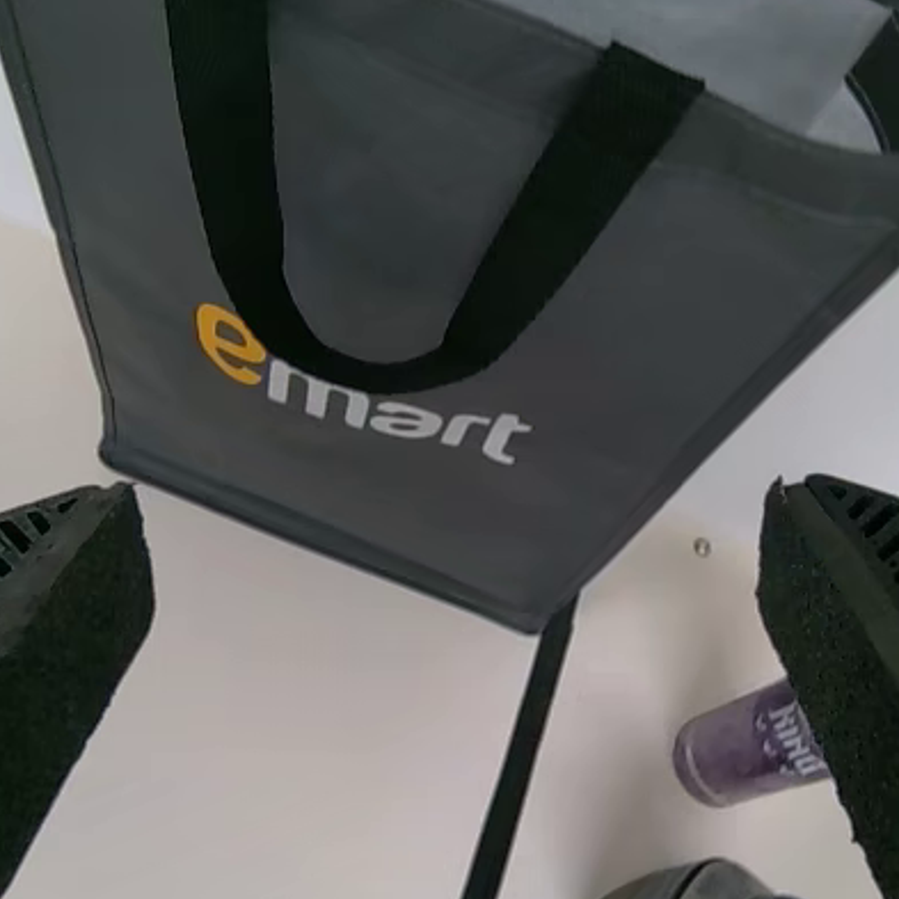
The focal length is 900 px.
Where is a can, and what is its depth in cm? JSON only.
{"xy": [746, 749], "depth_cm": 49.1}
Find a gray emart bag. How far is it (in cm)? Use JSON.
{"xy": [403, 243], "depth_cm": 29.3}
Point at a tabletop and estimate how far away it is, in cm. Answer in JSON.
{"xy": [289, 769], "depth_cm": 49.4}
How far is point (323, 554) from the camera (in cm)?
55.5
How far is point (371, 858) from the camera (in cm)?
48.5
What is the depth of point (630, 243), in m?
0.275
